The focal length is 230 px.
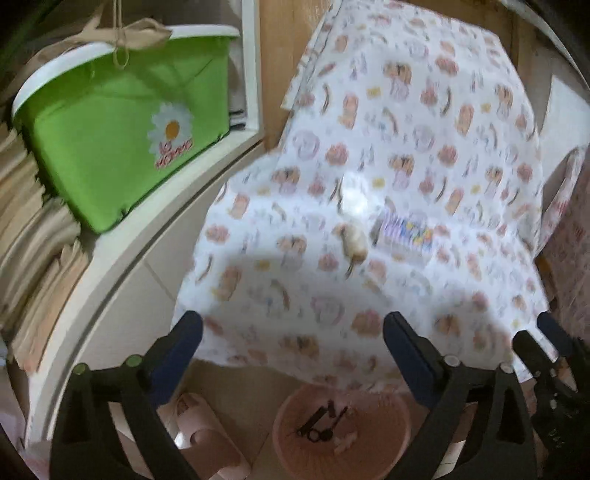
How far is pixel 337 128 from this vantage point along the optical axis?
0.25m

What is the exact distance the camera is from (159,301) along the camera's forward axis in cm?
34.3

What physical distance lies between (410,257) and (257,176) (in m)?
0.23

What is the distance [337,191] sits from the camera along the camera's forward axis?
313 millimetres

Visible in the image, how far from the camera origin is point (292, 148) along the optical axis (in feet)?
0.86

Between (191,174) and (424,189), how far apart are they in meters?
0.39

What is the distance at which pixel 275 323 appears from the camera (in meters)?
0.21

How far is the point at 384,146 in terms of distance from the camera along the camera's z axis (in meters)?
0.27

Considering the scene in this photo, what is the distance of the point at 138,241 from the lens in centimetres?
27.0

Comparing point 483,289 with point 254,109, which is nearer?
point 483,289

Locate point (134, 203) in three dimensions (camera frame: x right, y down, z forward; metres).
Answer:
(-0.262, -0.076, 0.301)

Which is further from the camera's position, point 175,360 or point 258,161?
point 258,161

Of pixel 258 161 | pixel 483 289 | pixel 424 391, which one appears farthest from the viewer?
pixel 258 161

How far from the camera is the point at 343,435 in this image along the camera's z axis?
42.0 cm

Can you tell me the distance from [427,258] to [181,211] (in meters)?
0.38

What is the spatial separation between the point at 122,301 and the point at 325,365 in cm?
29.2

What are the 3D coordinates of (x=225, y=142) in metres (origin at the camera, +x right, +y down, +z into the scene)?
(-0.155, -0.243, 0.461)

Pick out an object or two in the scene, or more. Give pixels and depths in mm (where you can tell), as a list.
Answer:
- white crumpled tissue (345, 441)
- beige crumpled scrap (354, 238): 266 mm
- colourful packet (404, 233): 257 mm
- bear-print tablecloth (406, 166): 279 mm
- pink slipper (207, 439)
